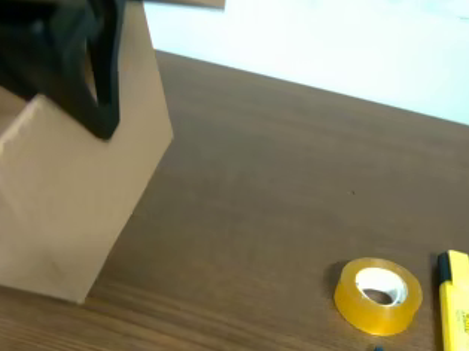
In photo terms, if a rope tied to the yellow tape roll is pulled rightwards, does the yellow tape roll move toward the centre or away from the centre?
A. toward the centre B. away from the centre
B
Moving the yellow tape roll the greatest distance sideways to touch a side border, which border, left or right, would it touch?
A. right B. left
B
